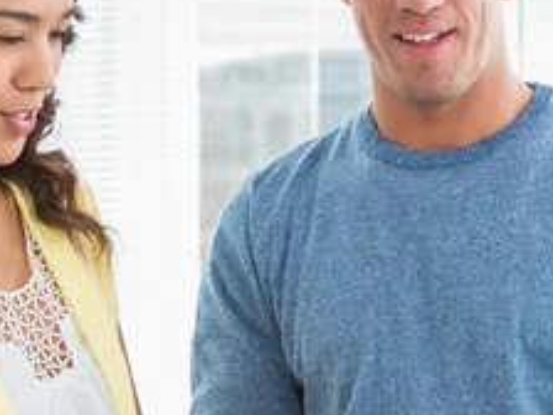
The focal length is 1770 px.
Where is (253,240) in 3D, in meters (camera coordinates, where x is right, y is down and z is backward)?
(-0.02, 0.03, -1.80)

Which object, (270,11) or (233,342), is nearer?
(233,342)

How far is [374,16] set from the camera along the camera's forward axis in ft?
5.59

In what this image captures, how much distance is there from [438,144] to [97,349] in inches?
15.9

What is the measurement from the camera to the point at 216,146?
3.53 metres

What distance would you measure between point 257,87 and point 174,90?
21cm

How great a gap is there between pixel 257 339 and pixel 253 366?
1.2 inches

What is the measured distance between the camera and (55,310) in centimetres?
158

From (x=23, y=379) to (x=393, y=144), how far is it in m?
0.46

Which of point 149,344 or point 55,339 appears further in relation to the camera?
point 149,344

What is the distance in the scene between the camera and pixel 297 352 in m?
1.74

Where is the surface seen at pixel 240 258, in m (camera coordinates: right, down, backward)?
(-0.04, 0.05, -1.80)

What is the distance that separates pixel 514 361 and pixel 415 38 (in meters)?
0.32

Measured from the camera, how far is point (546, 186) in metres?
1.67

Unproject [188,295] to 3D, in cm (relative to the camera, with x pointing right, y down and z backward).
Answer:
(-17, 17, -348)

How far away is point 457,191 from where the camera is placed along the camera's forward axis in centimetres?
169

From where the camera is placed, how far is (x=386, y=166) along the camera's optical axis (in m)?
1.74

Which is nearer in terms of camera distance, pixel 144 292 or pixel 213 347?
pixel 213 347

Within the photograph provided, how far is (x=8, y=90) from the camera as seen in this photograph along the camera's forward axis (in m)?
1.50

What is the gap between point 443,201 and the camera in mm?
1694

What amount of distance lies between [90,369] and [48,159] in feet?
0.72
